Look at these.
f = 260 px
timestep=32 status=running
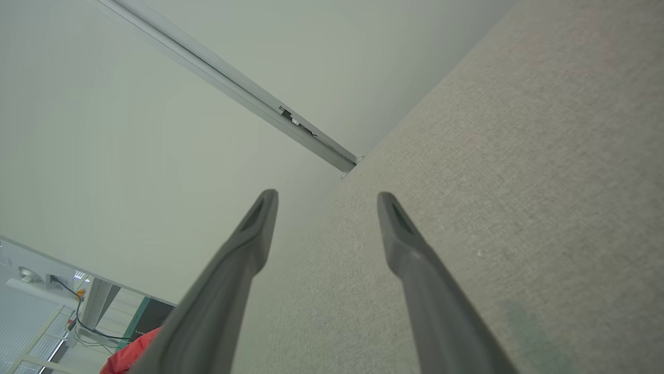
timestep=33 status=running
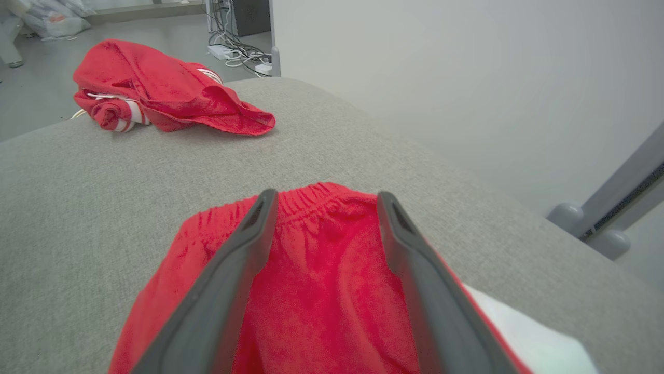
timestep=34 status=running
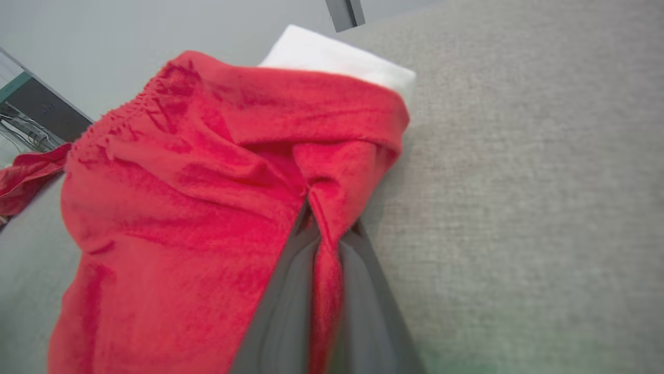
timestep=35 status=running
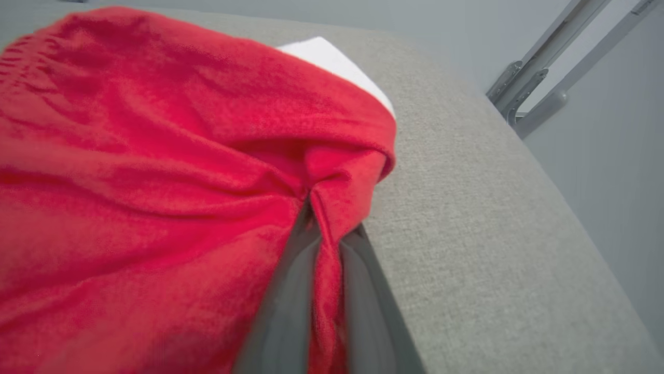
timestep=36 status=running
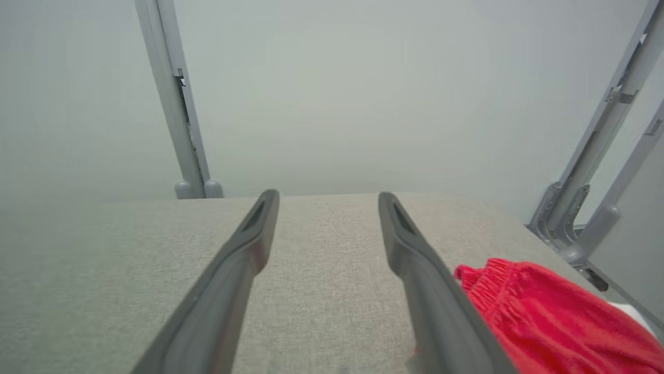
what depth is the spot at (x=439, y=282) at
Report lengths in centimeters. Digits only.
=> 6.9
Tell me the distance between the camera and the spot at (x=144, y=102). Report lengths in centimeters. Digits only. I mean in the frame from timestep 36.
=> 51.5
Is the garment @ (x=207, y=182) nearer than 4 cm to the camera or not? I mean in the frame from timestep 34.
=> no
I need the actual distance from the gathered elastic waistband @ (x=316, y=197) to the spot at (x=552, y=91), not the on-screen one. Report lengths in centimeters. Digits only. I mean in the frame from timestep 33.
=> 44.5
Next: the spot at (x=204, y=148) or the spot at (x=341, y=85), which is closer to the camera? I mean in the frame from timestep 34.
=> spot at (x=341, y=85)
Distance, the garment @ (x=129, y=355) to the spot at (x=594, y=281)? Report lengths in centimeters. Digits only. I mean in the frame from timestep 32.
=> 69.8
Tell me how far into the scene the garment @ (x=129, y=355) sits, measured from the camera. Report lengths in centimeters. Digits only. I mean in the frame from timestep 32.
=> 47.5
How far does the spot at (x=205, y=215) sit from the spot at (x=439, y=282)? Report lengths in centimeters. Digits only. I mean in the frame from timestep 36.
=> 31.6
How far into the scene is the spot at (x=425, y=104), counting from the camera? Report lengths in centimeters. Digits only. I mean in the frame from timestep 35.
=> 21.5
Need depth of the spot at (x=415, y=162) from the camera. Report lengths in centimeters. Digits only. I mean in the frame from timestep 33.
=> 27.0
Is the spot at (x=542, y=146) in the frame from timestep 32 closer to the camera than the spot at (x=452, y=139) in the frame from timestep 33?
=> yes
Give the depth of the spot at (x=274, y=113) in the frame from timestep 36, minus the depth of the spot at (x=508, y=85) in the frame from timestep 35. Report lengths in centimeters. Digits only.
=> -12.1
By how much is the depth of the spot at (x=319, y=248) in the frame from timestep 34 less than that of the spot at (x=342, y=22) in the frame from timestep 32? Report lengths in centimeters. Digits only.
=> 46.2
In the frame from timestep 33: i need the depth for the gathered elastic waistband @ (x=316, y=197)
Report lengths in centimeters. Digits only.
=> 12.2
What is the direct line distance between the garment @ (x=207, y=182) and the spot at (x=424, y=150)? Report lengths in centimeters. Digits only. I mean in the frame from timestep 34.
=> 9.5
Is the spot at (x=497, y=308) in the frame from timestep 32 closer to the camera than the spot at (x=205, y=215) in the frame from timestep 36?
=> yes
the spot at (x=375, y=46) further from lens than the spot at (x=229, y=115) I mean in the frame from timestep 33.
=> yes
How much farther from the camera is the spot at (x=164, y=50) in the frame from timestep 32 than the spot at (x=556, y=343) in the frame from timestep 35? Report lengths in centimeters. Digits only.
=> 44.8
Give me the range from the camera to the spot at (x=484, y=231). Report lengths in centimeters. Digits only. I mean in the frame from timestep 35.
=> 15.6
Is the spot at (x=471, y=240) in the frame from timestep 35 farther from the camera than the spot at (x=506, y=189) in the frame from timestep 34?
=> yes
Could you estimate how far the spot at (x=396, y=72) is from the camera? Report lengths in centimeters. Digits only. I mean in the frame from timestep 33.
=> 57.6
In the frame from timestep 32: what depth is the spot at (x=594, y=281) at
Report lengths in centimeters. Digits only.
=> 11.9
